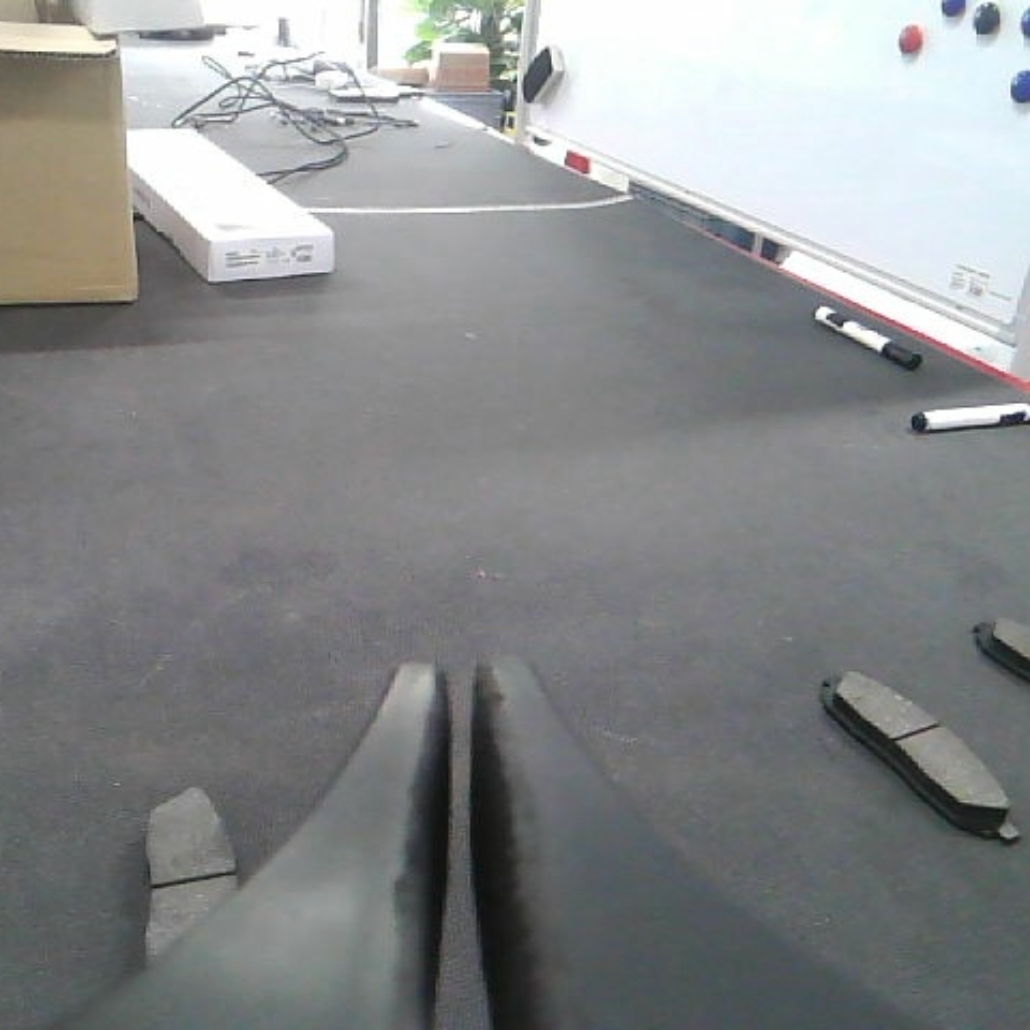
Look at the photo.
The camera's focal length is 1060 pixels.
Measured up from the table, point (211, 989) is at 12in.
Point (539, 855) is 11in above the table.
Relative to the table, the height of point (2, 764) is 0in.
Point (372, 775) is 11in above the table.
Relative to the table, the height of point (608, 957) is 12in.
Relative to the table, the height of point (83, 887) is 0in.
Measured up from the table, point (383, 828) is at 11in.
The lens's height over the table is 14in.
